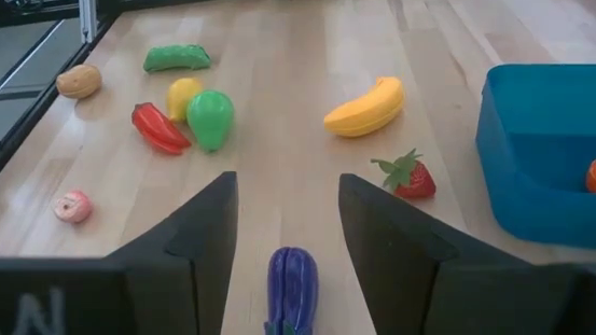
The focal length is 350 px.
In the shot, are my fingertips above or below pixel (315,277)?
In the shot, the fingertips are above pixel (315,277).
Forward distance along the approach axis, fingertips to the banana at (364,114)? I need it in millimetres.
The banana at (364,114) is 219 millimetres ahead.
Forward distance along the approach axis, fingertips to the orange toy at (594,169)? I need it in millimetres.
The orange toy at (594,169) is 128 millimetres ahead.
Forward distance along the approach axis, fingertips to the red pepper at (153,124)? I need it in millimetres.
The red pepper at (153,124) is 262 millimetres ahead.
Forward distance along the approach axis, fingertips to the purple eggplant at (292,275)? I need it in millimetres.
The purple eggplant at (292,275) is 86 millimetres ahead.
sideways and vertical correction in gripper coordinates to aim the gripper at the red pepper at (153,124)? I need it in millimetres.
The sideways and vertical offset from the gripper's axis to the red pepper at (153,124) is 121 millimetres to the left and 61 millimetres down.
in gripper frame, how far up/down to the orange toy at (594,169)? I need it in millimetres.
For the arm to point straight at the orange toy at (594,169), its up/down shift in the gripper frame is 51 millimetres down.
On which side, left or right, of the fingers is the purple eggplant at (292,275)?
That's right.
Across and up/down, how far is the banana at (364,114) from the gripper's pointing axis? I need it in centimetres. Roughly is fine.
Aligning the claw with the banana at (364,114) in the gripper's own frame takes 9 centimetres to the right and 4 centimetres down.
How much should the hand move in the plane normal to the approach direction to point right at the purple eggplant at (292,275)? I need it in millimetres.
It's 13 millimetres to the right and 106 millimetres down.
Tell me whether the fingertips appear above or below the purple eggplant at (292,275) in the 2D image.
The fingertips appear above the purple eggplant at (292,275) in the 2D image.
